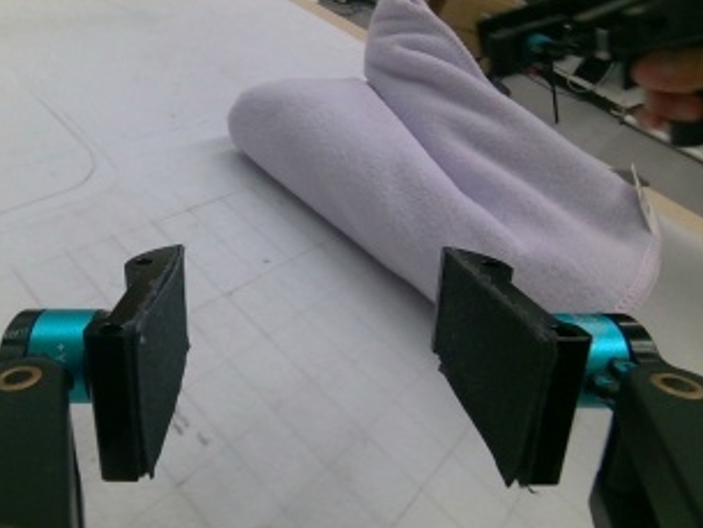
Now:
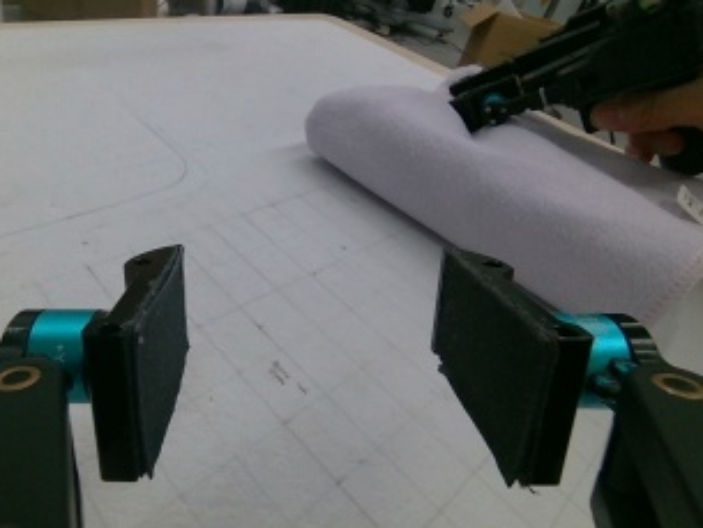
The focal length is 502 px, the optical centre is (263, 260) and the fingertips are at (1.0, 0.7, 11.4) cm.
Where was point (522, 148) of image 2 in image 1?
[461, 149]
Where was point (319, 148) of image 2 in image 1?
[243, 145]
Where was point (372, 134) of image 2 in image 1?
[302, 130]
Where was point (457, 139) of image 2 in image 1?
[394, 136]
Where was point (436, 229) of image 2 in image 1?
[362, 241]
